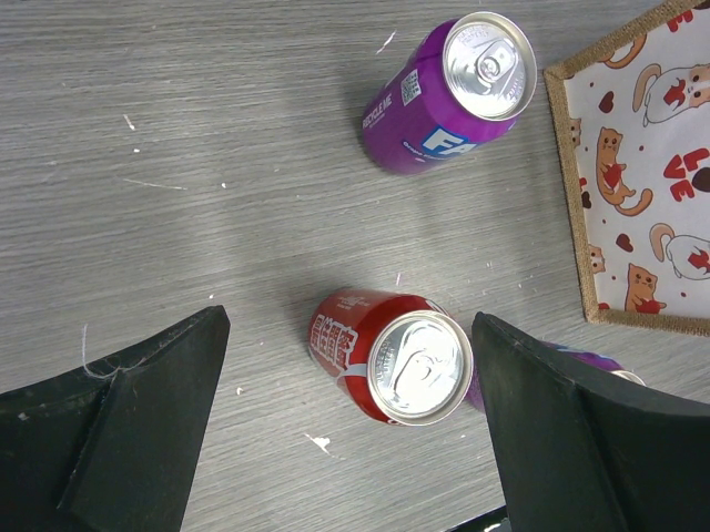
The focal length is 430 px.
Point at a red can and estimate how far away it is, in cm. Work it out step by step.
Pixel: (393, 349)
Opposite edges: (348, 394), (437, 306)
Apparent span = √((437 − 348)² + (394 − 306)²) = 125 px
Physical span ≈ 6.0 cm
Depth = focal length × physical span / apparent span = 430 × 6.0 / 125 = 20.6 cm
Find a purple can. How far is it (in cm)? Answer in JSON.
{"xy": [464, 85], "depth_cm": 20.9}
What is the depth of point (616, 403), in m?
0.071
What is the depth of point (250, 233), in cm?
28.9
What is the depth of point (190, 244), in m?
0.278
